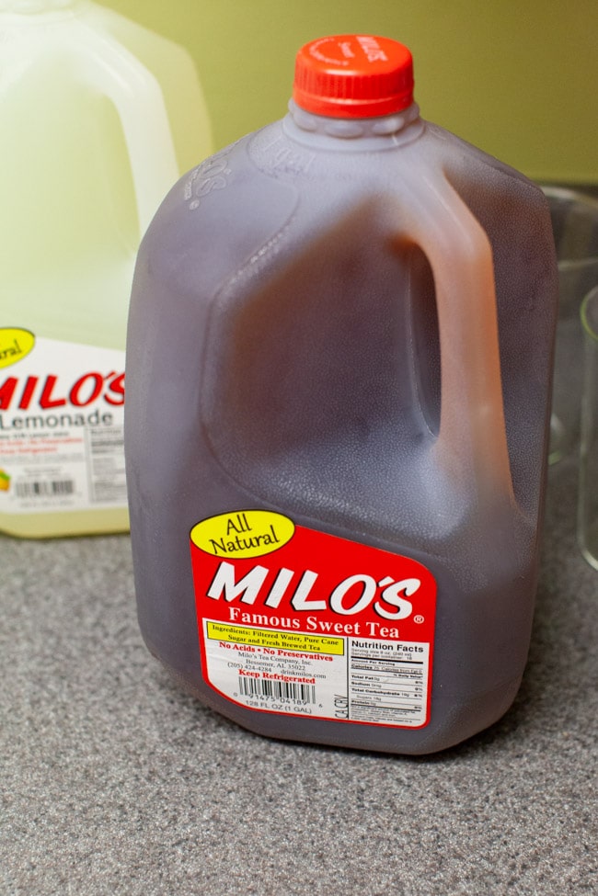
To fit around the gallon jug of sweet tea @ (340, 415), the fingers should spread 15.0 cm.
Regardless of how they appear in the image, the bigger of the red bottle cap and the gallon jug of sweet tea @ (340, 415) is the gallon jug of sweet tea.
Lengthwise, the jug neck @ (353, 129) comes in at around 4.6 cm.
